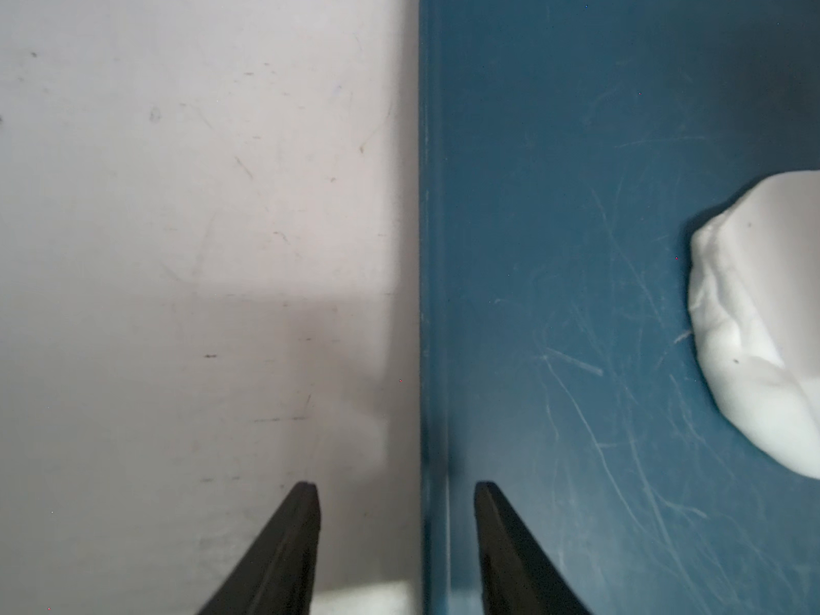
(1) How far must you still advance to be level with the dough at <795, 273>? Use a full sentence.
Solution: The along-axis distance from the fingertips to the dough at <795, 273> works out to 1.8 in.
(2) Which way must you shift to be aligned with the dough at <795, 273>: left or right? Tell me briefly.
Solution: Measured against the claw, the dough at <795, 273> lies right.
(3) in my own camera frame should I move up or down so I'm pointing straight at the dough at <795, 273>
Use a full sentence.
Solution: In the camera picture, the vertical way to aim at the dough at <795, 273> is up.
